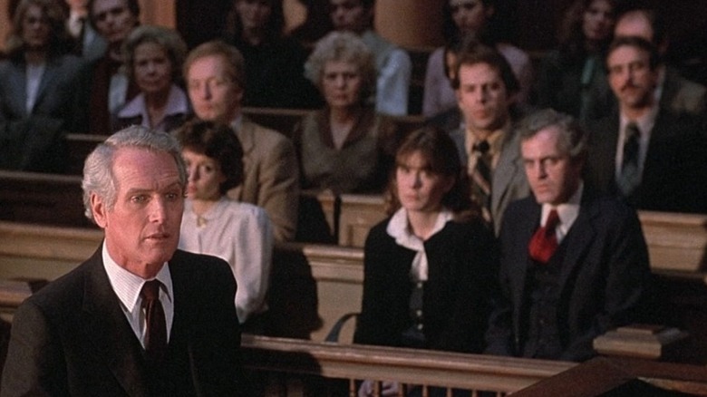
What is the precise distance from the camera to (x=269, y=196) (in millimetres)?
11766

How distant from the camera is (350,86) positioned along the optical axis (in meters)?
13.2

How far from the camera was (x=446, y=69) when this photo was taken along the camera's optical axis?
1366cm

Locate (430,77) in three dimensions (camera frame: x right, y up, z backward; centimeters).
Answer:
(39, 62, -1555)

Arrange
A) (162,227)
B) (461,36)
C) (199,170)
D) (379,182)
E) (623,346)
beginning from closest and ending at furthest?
(162,227) < (623,346) < (199,170) < (379,182) < (461,36)

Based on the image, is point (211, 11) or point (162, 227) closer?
point (162, 227)

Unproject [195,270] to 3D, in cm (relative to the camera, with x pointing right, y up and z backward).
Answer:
(-34, -16, -664)

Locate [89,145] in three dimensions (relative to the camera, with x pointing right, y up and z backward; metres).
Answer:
(-1.26, 0.25, -14.61)

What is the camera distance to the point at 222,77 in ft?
40.7

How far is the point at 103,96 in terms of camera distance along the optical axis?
638 inches

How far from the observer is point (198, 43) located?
70.5 feet

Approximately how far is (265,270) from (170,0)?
10915 millimetres

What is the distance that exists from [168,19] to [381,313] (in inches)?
449

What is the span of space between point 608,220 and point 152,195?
12.9 feet

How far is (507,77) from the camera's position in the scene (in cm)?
1181

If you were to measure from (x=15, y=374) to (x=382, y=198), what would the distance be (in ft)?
19.8

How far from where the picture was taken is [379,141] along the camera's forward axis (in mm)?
13047

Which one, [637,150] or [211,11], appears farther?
[211,11]

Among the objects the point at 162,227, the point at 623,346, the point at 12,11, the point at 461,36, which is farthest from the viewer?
the point at 12,11

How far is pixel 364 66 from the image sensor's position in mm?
13203

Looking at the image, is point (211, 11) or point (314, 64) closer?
point (314, 64)

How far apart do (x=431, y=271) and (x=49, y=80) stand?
605 centimetres

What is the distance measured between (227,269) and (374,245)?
3548mm
